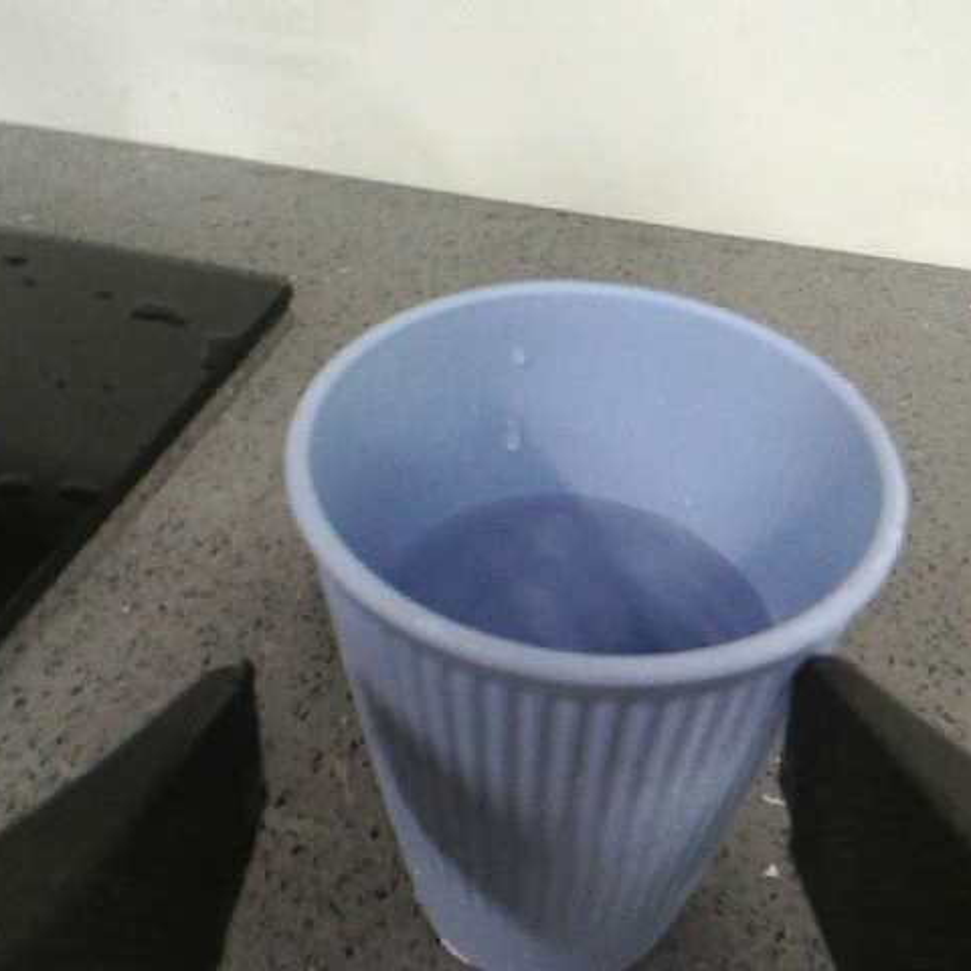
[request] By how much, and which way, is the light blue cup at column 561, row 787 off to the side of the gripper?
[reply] 0.003 meters to the right to line up with the light blue cup.
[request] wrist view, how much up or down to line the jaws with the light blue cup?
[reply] Jog 0.008 meters down.
